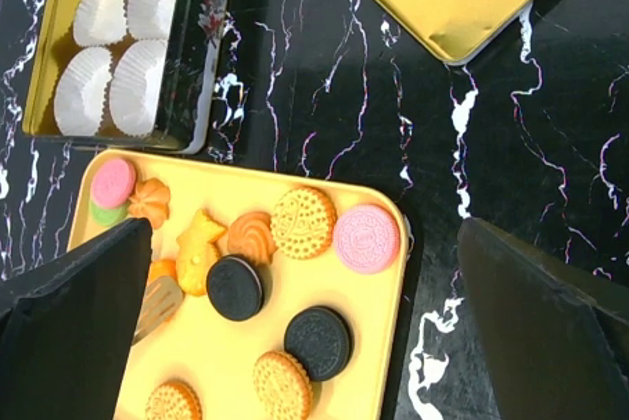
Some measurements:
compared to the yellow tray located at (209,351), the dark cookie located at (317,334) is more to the right in this shot.
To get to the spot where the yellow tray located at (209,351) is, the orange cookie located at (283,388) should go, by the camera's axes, 5.7 cm to the left, 0.4 cm up and 5.7 cm forward.
